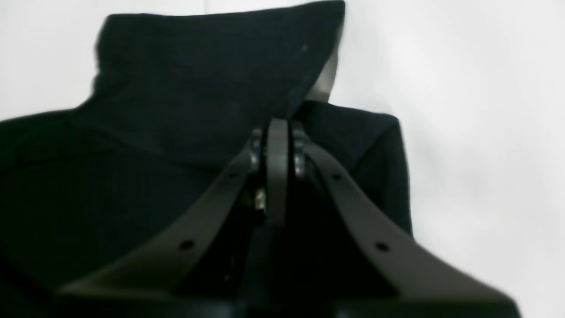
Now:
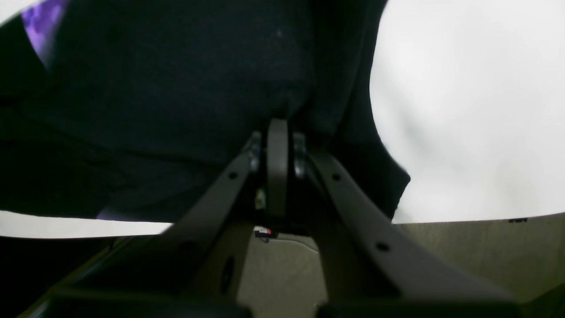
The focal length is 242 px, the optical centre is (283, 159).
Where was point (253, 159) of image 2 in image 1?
on the gripper
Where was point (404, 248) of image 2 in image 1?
on the gripper
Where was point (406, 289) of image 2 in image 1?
on the gripper
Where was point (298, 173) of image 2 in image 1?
on the gripper
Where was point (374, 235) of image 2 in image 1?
on the gripper
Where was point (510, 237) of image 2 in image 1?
out of view
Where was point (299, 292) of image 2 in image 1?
out of view
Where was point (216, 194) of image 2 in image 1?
on the gripper
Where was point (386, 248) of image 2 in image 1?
on the gripper
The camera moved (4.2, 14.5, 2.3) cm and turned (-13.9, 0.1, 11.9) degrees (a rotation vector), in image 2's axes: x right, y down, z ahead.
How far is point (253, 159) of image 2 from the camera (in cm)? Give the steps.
Same point in image 1: it moves with the camera, so can't triangulate
Estimated depth ≈ 9.6 cm
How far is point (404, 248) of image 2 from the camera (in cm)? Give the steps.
Same point in image 1: it moves with the camera, so can't triangulate
Estimated depth ≈ 5.6 cm
